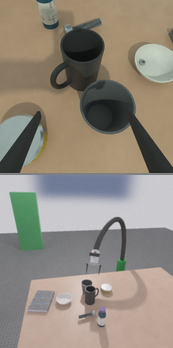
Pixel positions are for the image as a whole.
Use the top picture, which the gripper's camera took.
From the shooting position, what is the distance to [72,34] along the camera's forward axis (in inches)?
8.67

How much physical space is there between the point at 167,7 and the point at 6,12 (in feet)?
1.60

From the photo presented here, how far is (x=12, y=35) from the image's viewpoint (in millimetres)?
343

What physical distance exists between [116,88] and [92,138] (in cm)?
10.9

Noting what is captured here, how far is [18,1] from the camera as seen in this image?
397 millimetres

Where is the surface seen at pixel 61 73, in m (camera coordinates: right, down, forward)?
(-0.057, -0.030, 0.305)

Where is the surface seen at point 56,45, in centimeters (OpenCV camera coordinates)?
(-7.7, -10.4, 33.6)

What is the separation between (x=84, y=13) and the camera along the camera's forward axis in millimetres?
388

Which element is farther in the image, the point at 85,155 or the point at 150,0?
the point at 150,0

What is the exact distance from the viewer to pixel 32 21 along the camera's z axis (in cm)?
36.6

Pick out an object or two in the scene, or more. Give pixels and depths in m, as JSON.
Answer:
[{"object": "bowl", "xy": [155, 63], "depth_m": 0.322}, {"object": "bottle", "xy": [48, 13], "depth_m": 0.314}, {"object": "nut", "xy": [142, 61], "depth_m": 0.316}, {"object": "bolt", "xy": [83, 25], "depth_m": 0.332}, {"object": "can", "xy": [14, 131], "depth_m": 0.218}, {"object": "mug", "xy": [79, 51], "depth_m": 0.266}]

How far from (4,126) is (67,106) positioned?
11.4cm

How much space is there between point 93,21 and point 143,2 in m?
0.21

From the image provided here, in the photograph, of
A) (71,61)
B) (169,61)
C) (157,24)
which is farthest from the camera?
(157,24)

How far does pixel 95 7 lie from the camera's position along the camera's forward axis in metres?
0.40

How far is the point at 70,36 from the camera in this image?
21.9 cm

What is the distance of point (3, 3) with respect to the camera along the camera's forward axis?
1.279 ft

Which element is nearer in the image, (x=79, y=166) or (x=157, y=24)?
(x=79, y=166)
